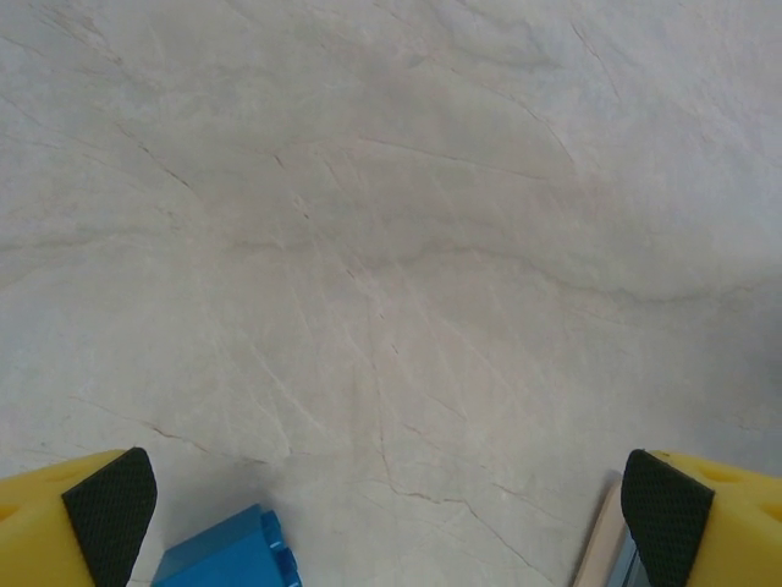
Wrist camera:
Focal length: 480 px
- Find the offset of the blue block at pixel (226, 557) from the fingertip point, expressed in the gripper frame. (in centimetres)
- 5cm to the left, 8cm down and 4cm forward
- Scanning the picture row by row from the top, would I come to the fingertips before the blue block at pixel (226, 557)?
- yes
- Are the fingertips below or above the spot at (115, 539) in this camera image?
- above
